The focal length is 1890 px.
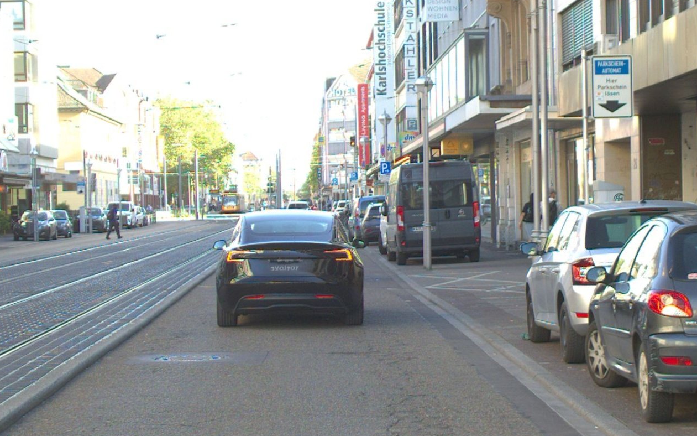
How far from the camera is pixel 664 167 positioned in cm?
3480

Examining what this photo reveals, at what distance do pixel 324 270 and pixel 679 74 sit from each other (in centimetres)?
568

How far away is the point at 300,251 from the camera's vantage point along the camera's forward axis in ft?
73.4

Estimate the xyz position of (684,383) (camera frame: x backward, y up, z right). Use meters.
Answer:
(-12.39, -1.08, 2.20)

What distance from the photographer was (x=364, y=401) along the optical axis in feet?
48.5

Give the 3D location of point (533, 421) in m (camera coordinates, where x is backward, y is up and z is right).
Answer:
(-13.58, -1.45, 1.33)

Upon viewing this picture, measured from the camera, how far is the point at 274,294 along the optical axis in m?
22.5

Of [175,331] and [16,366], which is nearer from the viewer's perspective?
[16,366]

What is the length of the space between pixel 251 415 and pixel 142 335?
7.66 meters

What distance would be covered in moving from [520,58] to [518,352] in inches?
1540

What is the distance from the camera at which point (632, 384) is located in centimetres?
1521

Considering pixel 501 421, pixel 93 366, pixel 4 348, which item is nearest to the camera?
pixel 501 421

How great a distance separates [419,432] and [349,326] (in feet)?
31.7

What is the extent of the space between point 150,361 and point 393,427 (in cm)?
590

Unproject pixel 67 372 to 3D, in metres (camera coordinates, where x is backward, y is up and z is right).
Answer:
(-16.38, -1.33, -2.44)

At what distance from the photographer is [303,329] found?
23.1 metres

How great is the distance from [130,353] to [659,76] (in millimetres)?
10114

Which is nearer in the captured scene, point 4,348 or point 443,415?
point 443,415

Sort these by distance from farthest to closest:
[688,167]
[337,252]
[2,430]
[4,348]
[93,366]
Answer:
[688,167]
[337,252]
[4,348]
[93,366]
[2,430]

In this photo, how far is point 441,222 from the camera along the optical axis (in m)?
43.2

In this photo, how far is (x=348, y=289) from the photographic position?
883 inches

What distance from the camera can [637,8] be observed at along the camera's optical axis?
38472 mm

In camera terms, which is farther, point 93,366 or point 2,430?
point 93,366
